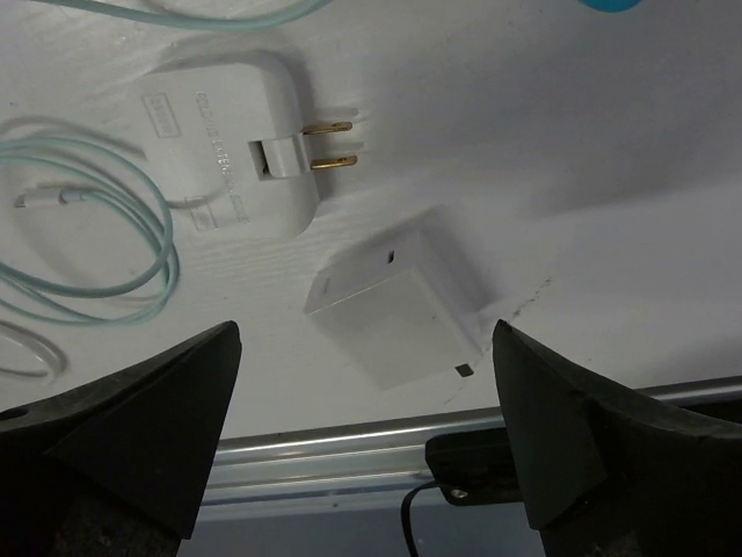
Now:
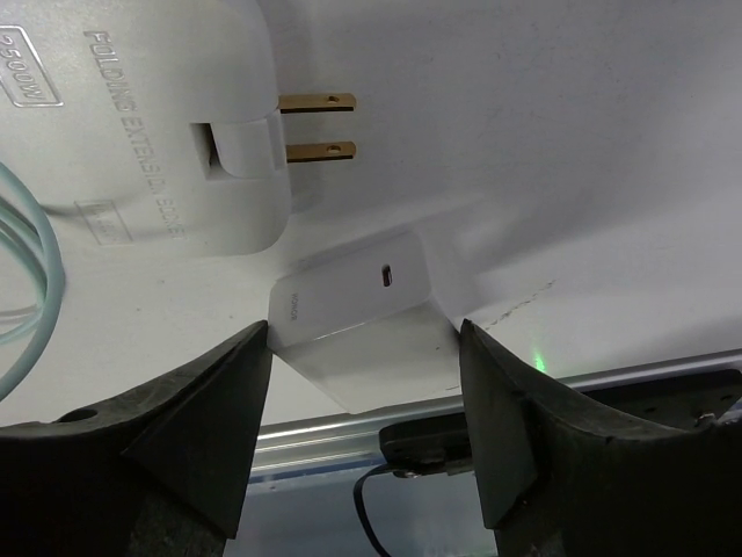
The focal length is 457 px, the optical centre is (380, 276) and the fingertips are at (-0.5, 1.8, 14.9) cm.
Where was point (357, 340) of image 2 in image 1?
[369, 306]
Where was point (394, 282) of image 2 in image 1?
[394, 260]
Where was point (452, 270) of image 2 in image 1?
[456, 265]
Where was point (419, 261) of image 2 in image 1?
[414, 244]
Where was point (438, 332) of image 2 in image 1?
[431, 301]
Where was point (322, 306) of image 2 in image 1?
[344, 282]
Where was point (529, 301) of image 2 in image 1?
[533, 299]
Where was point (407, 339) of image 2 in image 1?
[407, 307]
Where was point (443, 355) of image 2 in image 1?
[441, 327]
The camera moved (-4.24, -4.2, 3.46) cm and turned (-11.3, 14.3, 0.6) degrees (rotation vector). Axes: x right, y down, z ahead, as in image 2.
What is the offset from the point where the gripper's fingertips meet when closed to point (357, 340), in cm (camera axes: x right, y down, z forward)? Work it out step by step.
Match in image 1: (369, 306)
Lens distortion: small
Corrected for the turn = (369, 306) rotated by (11.3, -14.3, -0.6) degrees = (251, 215)
Disparity in y = 215 - 340 = -125 px
Pixels from centre = 215 - 276 = -61 px
Depth = (focal length · move down - pixels from centre · move ahead) / disparity = (457 · (-4.2) - (-61) · 3.46) / (-125) = (-1919.4 - (-211.06)) / (-125) = -1708.34 / (-125) = 13.7 cm
Right of the camera = (x - centre x) · depth / focal length = (357 - 380) · 13.7 / 457 = -0.7 cm
Down from the camera = (y - centre y) · depth / focal length = (340 - 276) · 13.7 / 457 = 1.9 cm
Offset = (right, down, depth) - fingertips = (-0.7, 1.9, 13.7) - (-0.5, 1.8, 14.9) = (-0.2, 0.1, -1.2) cm
Is that point where the fingertips would close? yes
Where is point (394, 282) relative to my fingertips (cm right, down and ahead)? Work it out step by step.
Match in image 1: (394, 260)
Lens distortion: small
Corrected for the turn = (394, 260) rotated by (11.3, -14.3, -0.6) degrees = (276, 166)
Disparity in x = 276 - 394 = -118 px
Pixels from centre = 276 - 380 = -104 px
Depth = (focal length · move right - pixels from centre · move ahead) / disparity = (457 · (-4.24) - (-104) · 3.46) / (-118) = (-1937.68 - (-359.84)) / (-118) = -1577.84 / (-118) = 13.4 cm
Right of the camera = (x - centre x) · depth / focal length = (394 - 380) · 13.4 / 457 = 0.4 cm
Down from the camera = (y - centre y) · depth / focal length = (282 - 276) · 13.4 / 457 = 0.2 cm
Offset = (right, down, depth) - fingertips = (0.4, 0.2, 13.4) - (-0.5, 1.8, 14.9) = (0.9, -1.6, -1.5) cm
Is that point where the fingertips would close? no
